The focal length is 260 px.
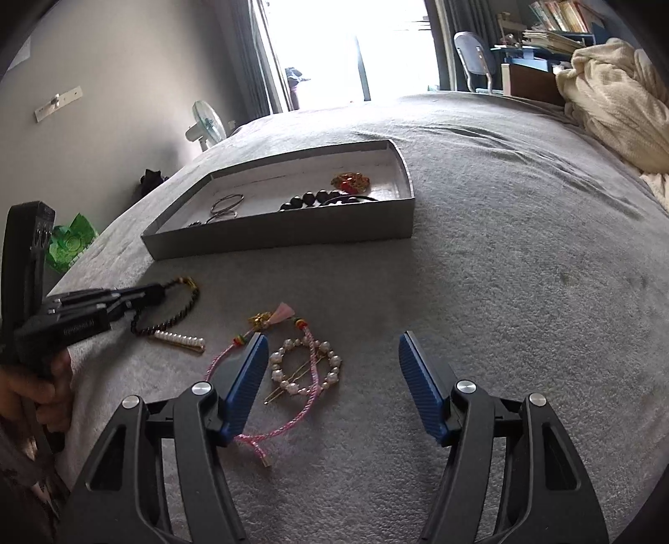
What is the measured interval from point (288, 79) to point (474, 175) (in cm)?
291.6

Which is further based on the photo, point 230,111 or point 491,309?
point 230,111

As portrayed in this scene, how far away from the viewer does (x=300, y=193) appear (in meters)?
0.307

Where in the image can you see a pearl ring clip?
[305, 368]

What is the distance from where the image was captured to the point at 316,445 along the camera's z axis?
101 mm

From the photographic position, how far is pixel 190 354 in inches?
5.88

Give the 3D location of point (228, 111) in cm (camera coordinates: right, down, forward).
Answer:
(-99.1, -156.2, 196.9)

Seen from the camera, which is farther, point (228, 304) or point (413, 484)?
point (228, 304)

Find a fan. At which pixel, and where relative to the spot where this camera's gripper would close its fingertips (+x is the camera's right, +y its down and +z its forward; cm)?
(207, 125), offset (-87.9, -109.6, 132.1)

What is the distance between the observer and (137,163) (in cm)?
119.7

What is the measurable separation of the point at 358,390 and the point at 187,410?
3.32 inches

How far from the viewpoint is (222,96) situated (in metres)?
1.855

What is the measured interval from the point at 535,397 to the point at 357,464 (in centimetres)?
7.8

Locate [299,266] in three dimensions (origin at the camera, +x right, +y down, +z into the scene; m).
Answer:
(-0.025, -0.006, 0.201)

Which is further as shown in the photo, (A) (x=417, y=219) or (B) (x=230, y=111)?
(B) (x=230, y=111)

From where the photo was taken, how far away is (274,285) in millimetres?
190

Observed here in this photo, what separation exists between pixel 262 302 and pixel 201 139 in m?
1.947

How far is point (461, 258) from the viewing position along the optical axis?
172mm

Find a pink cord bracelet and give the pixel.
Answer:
(292, 411)

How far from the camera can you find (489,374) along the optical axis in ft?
0.353
